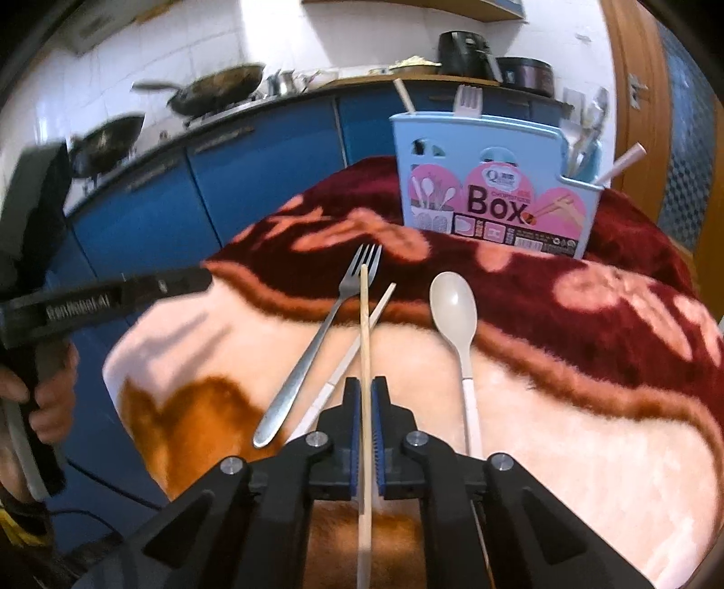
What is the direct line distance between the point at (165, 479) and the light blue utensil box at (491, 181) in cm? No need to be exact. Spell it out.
Thirty-one centimetres.
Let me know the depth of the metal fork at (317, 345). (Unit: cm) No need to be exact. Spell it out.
Seventeen centimetres.
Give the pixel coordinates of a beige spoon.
(455, 308)
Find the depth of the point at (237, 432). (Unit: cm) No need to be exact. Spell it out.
Thirteen centimetres.
